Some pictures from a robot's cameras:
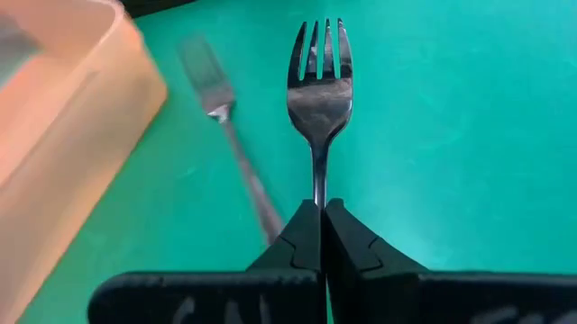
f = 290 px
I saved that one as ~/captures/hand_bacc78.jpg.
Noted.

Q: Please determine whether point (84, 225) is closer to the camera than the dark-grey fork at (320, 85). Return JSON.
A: {"answer": false}
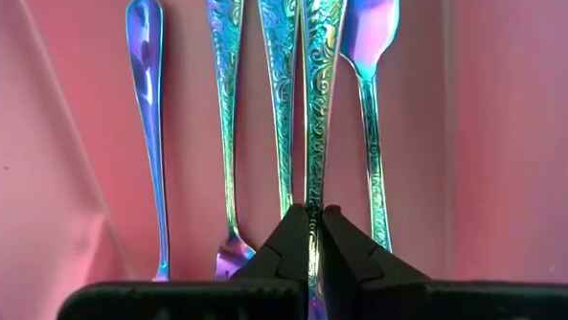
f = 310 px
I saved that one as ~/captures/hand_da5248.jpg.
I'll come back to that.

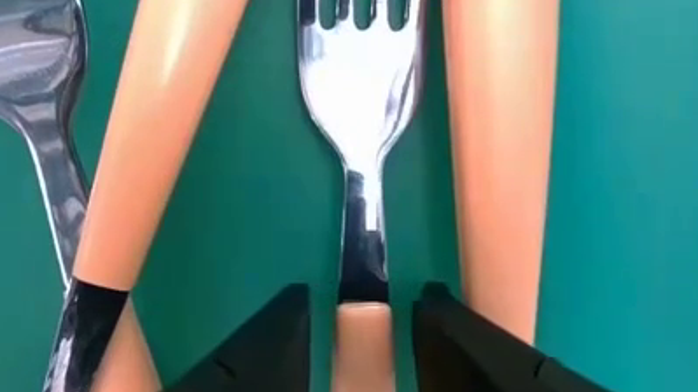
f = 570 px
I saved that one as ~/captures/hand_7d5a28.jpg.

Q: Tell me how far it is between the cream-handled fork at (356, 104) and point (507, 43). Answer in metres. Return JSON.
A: {"answer_m": 0.027}
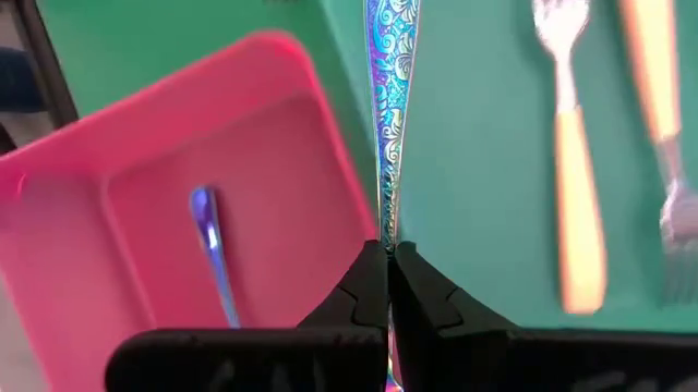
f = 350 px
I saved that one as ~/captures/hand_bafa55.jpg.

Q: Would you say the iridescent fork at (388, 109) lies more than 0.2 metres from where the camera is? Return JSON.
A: {"answer": false}
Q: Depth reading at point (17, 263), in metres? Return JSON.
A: {"answer_m": 0.178}
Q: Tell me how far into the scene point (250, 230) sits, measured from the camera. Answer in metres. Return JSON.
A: {"answer_m": 0.222}
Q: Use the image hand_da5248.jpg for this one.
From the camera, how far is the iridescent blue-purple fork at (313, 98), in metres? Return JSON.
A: {"answer_m": 0.103}
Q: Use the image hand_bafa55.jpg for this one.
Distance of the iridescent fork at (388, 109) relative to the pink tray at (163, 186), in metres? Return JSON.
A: {"answer_m": 0.187}
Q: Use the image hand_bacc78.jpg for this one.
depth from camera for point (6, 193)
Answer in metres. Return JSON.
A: {"answer_m": 0.149}
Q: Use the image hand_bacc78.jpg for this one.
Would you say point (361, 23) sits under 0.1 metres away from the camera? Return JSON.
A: {"answer": false}
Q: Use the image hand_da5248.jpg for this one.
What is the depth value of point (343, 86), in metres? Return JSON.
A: {"answer_m": 0.114}
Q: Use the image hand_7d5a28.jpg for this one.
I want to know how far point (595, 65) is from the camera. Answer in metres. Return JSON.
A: {"answer_m": 0.115}
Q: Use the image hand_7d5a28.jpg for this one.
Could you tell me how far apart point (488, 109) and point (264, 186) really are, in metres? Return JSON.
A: {"answer_m": 0.042}
